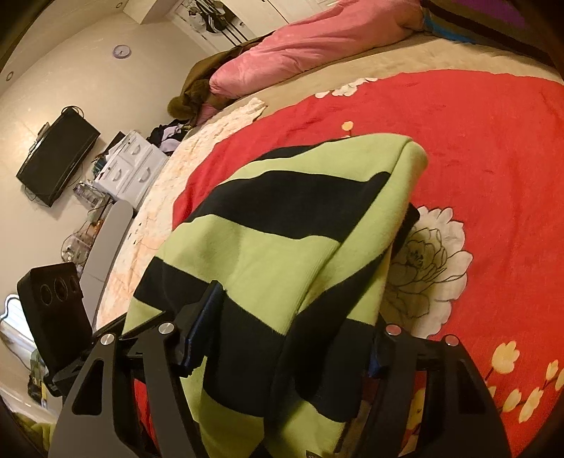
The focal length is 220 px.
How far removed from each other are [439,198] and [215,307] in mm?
179

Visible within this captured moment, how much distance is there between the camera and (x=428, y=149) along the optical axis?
16.3cm

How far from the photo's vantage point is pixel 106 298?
601mm

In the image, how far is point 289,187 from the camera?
0.398 ft

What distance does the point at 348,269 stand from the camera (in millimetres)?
81

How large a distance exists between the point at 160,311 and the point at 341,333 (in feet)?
0.43

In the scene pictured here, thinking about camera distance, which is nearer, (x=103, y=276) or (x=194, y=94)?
(x=194, y=94)

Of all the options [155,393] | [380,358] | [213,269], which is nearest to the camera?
[155,393]

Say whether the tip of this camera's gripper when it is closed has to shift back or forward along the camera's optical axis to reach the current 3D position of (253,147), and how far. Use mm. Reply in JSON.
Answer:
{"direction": "forward", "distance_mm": 237}

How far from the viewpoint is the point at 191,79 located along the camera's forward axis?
772mm

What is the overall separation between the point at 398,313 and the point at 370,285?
0.234ft

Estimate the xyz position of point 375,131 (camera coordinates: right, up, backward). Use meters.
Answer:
(0.110, 0.116, -0.214)

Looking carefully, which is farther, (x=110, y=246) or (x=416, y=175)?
(x=110, y=246)

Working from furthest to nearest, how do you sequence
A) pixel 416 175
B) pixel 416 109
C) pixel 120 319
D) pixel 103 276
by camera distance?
pixel 103 276, pixel 416 109, pixel 120 319, pixel 416 175

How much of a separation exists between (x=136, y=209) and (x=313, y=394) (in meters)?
1.74

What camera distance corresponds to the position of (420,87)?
0.20 m

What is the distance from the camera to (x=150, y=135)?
1.58 meters

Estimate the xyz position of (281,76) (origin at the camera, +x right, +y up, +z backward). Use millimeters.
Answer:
(2, 492, -554)

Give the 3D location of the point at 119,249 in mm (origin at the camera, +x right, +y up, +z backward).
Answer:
(-1160, -129, -1238)

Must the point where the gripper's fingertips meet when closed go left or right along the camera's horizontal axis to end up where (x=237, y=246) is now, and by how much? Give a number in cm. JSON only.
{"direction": "left", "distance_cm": 2.6}

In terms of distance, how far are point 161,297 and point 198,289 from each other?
0.161 ft

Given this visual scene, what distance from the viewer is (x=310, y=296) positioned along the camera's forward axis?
0.08 meters

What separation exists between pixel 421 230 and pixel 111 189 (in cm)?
176.2

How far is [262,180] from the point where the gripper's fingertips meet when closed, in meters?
0.07

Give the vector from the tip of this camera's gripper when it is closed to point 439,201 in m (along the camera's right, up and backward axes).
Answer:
(0.128, 0.061, -0.011)

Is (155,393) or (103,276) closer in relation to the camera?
(155,393)

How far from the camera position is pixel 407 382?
4.6cm
